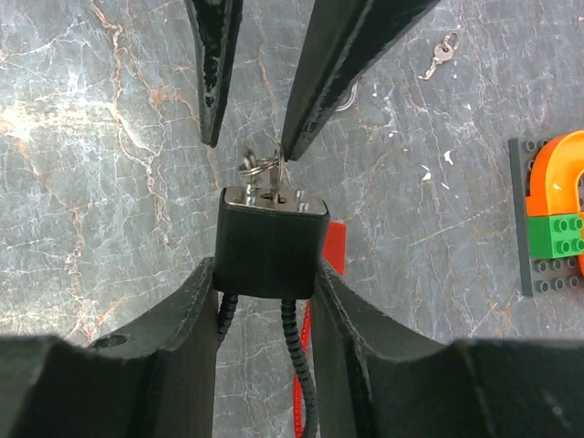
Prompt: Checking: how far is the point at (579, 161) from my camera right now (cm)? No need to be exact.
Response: 32 cm.

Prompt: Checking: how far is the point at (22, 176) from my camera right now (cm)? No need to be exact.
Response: 21 cm.

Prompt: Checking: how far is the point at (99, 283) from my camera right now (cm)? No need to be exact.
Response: 22 cm.

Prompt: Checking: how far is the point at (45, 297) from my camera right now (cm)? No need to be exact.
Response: 21 cm.

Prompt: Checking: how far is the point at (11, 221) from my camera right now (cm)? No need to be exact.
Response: 21 cm.

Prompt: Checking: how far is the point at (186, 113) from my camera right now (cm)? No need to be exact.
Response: 24 cm.

